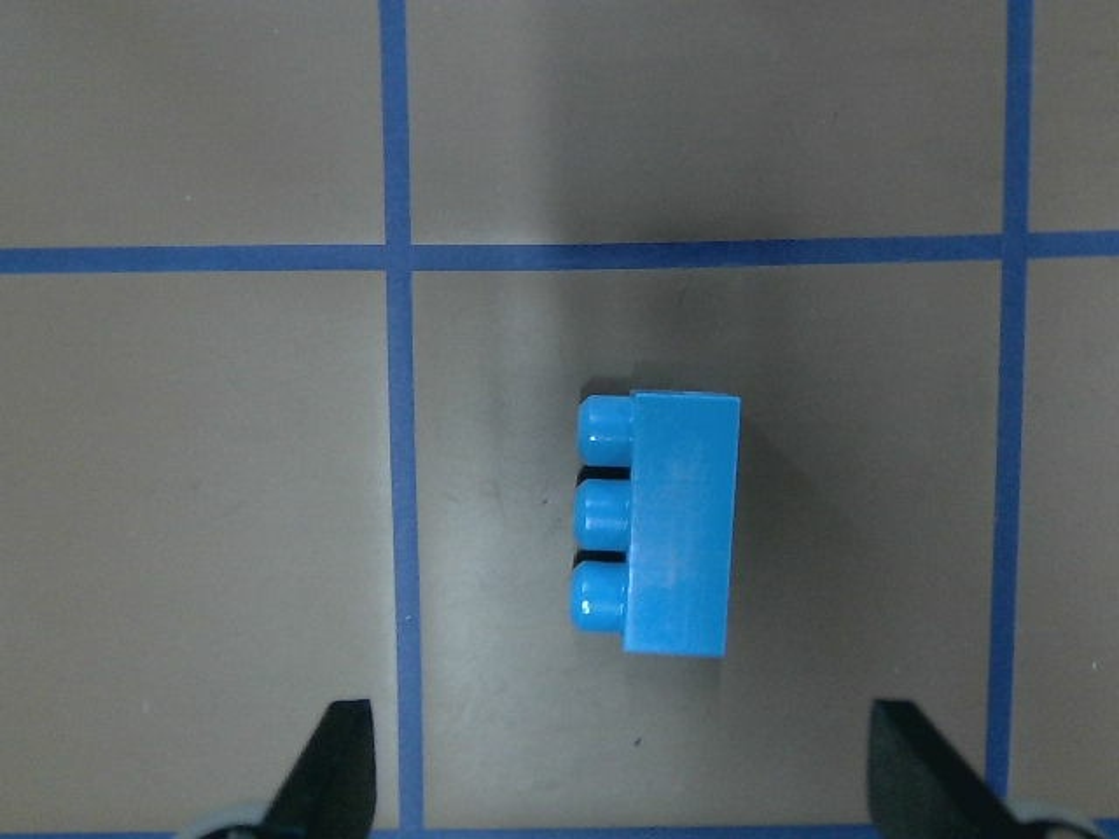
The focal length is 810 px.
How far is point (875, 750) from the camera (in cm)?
14.2
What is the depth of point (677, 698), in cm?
33.1
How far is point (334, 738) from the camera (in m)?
0.129
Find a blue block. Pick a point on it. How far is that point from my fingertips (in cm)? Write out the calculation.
Where the fingertips would meet: pixel (627, 713), depth ≈ 16.0 cm
Blue block: pixel (667, 516), depth ≈ 29.2 cm
Forward = object depth - fingertip depth = 29.2 - 16.0 = 13.2 cm
Right of the fingertips ≈ 2.5 cm
Down from the fingertips ≈ -2.4 cm
Distance = sqrt(forward^2 + right^2 + down^2) = sqrt(13.2^2 + 2.5^2 + (-2.4)^2) = 13.6 cm
